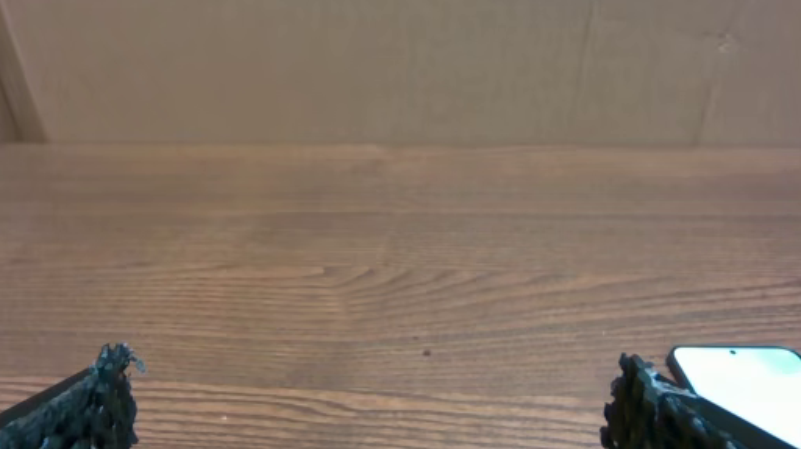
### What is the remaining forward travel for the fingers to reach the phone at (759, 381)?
5.8 inches

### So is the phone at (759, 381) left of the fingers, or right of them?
Right

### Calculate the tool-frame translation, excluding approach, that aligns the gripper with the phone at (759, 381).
8.8 inches to the right; 5.8 inches down

